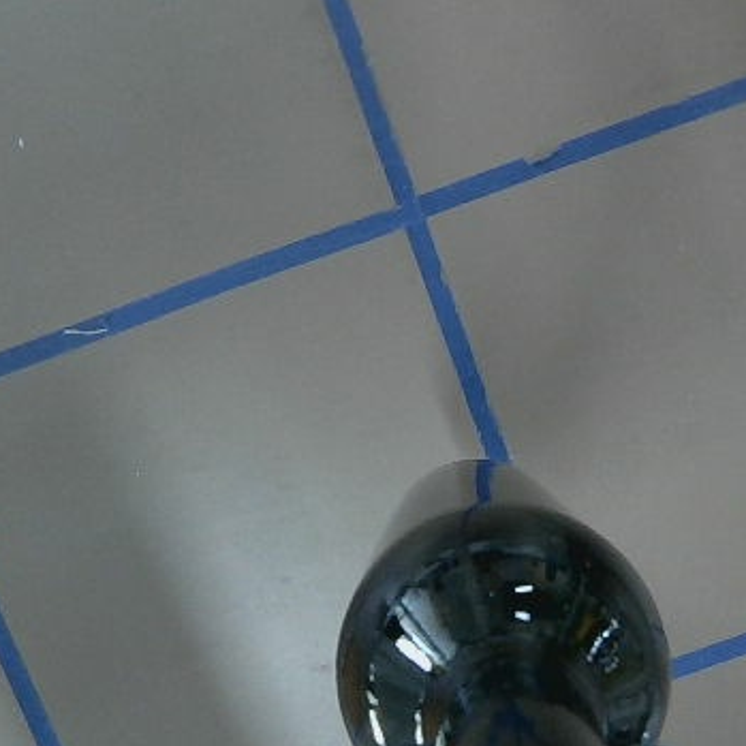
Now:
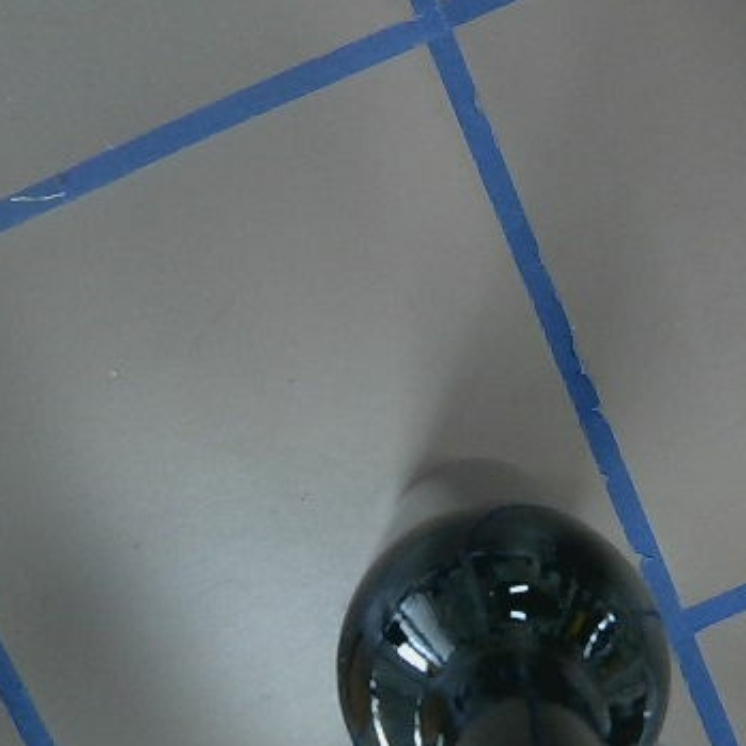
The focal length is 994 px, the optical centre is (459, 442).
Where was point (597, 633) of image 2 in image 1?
moved
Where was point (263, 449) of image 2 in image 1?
[254, 541]
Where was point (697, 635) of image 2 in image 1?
hidden
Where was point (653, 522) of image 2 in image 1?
hidden
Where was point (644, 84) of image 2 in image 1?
[577, 269]
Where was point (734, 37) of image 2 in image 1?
[651, 236]
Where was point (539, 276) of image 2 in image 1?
[485, 416]
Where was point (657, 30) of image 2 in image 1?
[590, 228]
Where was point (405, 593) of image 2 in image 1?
moved
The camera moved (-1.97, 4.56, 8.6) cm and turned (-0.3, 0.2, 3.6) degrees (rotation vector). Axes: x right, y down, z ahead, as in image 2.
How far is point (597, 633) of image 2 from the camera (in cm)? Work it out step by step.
Match in image 1: it moved, so can't triangulate
Depth ≈ 20.7 cm
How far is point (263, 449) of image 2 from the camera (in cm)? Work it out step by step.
Match in image 1: (254, 541)
Lens distortion: small
With the camera's turn undone = (254, 541) rotated by (0.3, -0.2, -3.6) degrees = (257, 549)
Parallax in y = 549 - 449 = 100 px
Pixels from centre = 549 - 442 = 107 px
Depth = (focal length * move down - pixels from centre * move ahead) / parallax = (994 * 4.56 - 107 * 8.6) / 100 = (4532.64 - 920.2) / 100 = 3612.44 / 100 = 36.1 cm
